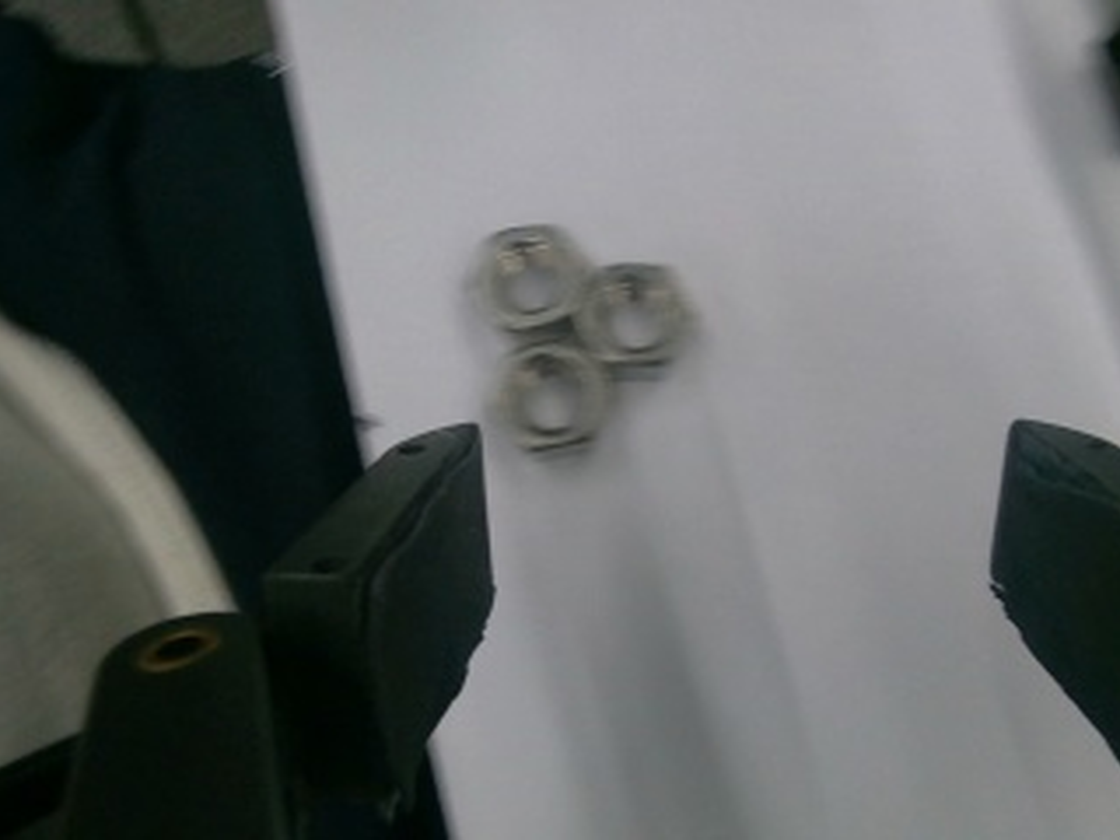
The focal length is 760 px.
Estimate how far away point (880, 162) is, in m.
0.17
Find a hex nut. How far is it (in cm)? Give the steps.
Pixel: (533, 267)
Edges: (480, 262), (583, 297)
Span in pixels = sqrt((583 - 480)^2 + (297 - 262)^2) = 109 px
Physical span: about 2.2 cm
Depth = focal length * physical span / span in pixels = 760 * 2.2 / 109 = 15.3 cm
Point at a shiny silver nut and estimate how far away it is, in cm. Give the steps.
Pixel: (551, 393)
Edges: (498, 397), (607, 397)
Span in pixels = 607 - 498 = 109 px
Physical span: about 2.2 cm
Depth = focal length * physical span / span in pixels = 760 * 2.2 / 109 = 15.3 cm
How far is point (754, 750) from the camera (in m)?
0.15
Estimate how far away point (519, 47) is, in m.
0.17
